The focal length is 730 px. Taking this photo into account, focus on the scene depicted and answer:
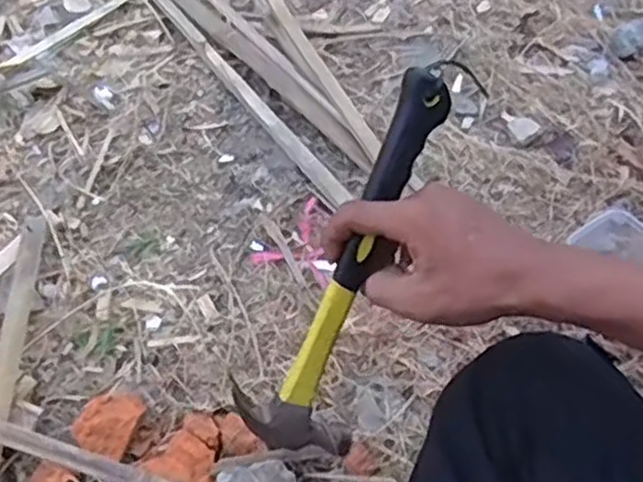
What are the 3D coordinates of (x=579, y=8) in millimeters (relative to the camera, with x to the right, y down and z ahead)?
(297, -268, 854)

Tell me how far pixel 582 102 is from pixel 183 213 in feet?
1.39

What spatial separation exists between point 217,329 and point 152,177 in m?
0.19

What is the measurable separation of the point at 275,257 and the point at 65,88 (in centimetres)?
31.9

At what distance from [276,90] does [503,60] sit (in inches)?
9.87

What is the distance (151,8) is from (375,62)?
26.7 centimetres

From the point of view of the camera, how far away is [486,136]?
742mm

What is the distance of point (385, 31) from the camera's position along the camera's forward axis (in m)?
0.83

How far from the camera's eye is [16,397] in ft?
1.84

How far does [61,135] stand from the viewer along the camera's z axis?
73.8 centimetres

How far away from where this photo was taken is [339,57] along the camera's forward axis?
81.4cm

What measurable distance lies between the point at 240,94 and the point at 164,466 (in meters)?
0.39

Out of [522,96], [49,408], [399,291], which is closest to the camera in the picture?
[399,291]

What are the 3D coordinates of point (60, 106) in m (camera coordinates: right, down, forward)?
(-0.276, -0.142, 0.763)

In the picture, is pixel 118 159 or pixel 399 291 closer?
pixel 399 291

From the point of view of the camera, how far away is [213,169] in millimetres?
729

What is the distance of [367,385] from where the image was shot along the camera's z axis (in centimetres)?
58.2

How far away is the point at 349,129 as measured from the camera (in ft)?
2.34

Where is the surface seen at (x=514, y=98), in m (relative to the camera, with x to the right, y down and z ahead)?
(0.201, -0.149, 0.770)

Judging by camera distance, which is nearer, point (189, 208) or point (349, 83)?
point (189, 208)

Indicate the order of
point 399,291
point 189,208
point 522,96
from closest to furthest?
point 399,291, point 189,208, point 522,96

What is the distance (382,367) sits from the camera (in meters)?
0.59

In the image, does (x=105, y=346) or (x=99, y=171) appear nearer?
(x=105, y=346)
